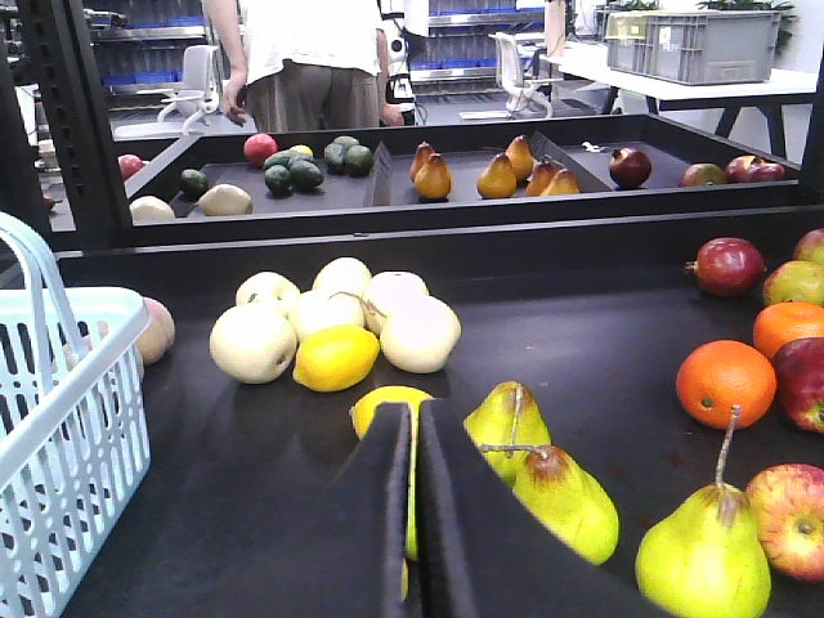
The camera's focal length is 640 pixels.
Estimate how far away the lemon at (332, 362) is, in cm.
64.0
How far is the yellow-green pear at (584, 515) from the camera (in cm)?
41.5
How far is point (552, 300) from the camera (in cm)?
83.4
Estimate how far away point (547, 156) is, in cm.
148.6
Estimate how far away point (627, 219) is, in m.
0.903
